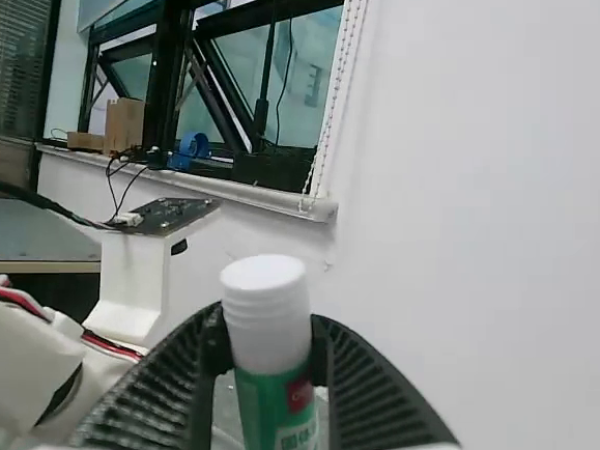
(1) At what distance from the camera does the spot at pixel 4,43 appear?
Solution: 87.6in
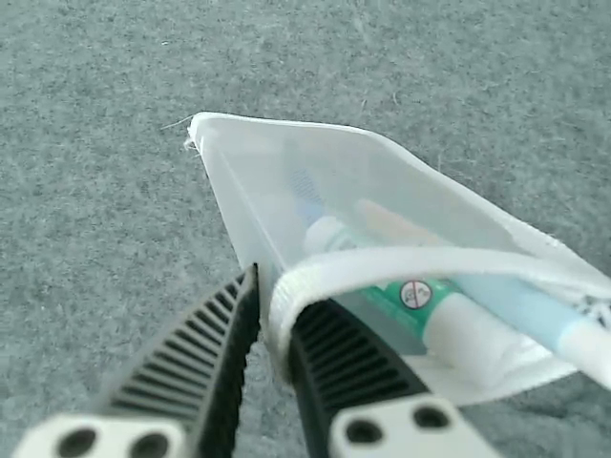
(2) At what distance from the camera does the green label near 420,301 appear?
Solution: 5.8in
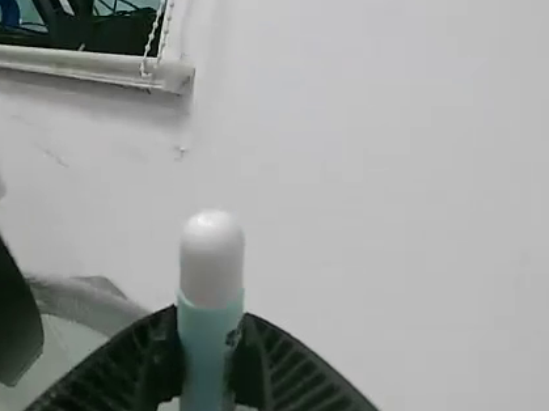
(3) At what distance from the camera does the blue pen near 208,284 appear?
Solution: 4.6in
